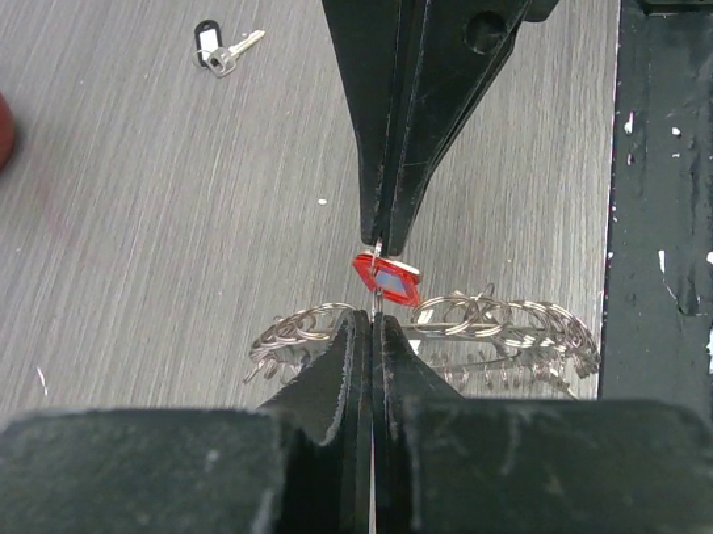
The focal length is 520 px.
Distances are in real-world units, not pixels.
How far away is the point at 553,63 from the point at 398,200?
27.4 centimetres

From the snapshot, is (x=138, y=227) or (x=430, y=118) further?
(x=138, y=227)

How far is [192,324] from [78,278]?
10.6cm

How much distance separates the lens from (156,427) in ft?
0.112

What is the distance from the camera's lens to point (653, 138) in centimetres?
32.0

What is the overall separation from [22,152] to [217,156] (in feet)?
0.601

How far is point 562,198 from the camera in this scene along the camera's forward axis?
32.5cm

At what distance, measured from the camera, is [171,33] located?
0.444 metres

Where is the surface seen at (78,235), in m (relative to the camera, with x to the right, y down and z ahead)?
(-0.215, -0.024, 0.407)

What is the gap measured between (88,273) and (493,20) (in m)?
0.377

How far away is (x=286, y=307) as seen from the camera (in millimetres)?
348

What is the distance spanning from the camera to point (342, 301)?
1.116 feet

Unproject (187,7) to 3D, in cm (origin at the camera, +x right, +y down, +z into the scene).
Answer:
(-14.7, -22.5, 44.8)

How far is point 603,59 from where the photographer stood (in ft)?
1.129

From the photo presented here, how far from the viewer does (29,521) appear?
0.031 metres

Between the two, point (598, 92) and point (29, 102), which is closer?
point (598, 92)

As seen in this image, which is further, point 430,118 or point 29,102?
point 29,102
